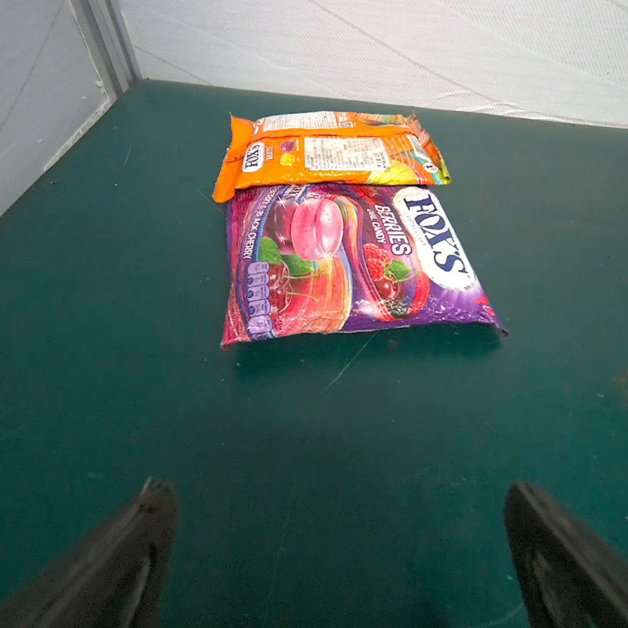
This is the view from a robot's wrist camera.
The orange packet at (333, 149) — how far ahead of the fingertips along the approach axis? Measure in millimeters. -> Approx. 218 millimeters.
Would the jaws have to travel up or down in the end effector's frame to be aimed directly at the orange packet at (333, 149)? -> Up.
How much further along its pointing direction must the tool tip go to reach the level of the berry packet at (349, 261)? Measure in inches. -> Approx. 4.8 inches.
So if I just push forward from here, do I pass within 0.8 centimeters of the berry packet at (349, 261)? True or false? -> False.
